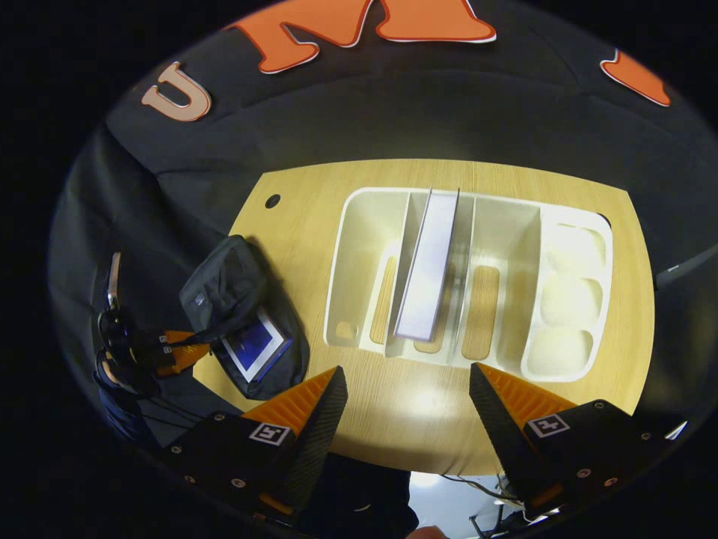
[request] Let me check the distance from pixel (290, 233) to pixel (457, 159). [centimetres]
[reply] 45.4
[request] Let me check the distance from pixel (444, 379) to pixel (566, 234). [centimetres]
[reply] 30.4
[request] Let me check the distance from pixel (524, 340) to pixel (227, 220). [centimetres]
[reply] 113.9
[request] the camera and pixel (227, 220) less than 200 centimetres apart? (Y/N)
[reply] Y
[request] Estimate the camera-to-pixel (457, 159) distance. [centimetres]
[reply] 47.1
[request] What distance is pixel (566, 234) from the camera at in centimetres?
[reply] 19.2
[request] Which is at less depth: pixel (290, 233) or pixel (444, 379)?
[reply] pixel (444, 379)
